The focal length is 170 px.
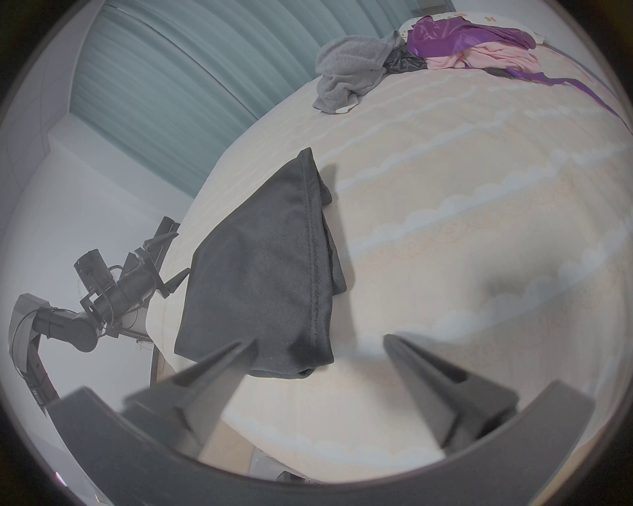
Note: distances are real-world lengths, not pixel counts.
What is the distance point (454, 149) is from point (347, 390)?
0.702ft

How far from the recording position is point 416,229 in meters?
0.113

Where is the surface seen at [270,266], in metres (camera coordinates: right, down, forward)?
(-0.042, 0.012, 0.155)

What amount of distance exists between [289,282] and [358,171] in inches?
5.33

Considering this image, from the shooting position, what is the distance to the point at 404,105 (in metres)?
0.176

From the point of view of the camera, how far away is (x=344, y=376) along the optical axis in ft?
0.323

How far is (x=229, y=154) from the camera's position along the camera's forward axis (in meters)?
0.895

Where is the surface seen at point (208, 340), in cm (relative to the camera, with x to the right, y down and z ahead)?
(-13.3, 10.8, 17.6)

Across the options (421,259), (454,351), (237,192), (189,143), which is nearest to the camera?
(454,351)

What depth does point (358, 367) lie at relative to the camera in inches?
3.79

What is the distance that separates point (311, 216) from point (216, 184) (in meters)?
0.677

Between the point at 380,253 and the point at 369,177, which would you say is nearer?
the point at 380,253

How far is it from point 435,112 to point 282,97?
4.904 ft

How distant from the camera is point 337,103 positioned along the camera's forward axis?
0.247 meters

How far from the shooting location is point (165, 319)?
38.4cm

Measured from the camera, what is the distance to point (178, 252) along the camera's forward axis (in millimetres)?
568

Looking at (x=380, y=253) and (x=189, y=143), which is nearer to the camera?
(x=380, y=253)

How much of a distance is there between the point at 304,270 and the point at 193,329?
20.7 centimetres

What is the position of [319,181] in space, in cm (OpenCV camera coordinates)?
(0.4, -7.2, 16.4)

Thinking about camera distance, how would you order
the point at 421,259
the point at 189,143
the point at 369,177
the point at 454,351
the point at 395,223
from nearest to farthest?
the point at 454,351 < the point at 421,259 < the point at 395,223 < the point at 369,177 < the point at 189,143

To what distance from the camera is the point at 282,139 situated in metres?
0.373

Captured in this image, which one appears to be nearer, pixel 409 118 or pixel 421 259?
pixel 421 259

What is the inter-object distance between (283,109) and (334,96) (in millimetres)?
590
